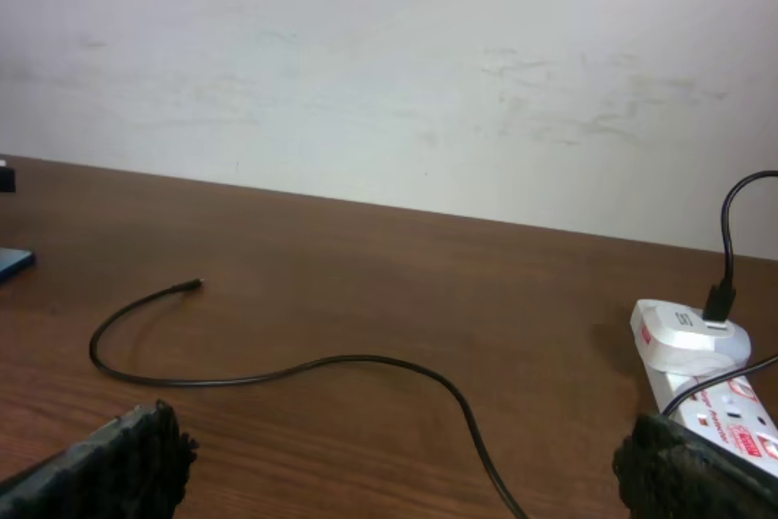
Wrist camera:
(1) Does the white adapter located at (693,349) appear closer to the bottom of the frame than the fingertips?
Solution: No.
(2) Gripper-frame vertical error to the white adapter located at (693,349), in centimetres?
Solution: It's 12 cm down.
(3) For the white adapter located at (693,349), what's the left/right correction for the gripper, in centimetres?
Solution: Approximately 20 cm to the right.
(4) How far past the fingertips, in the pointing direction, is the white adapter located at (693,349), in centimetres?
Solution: About 20 cm.
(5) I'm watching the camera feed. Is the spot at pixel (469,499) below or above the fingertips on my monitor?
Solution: In the picture, the spot at pixel (469,499) is below the fingertips.
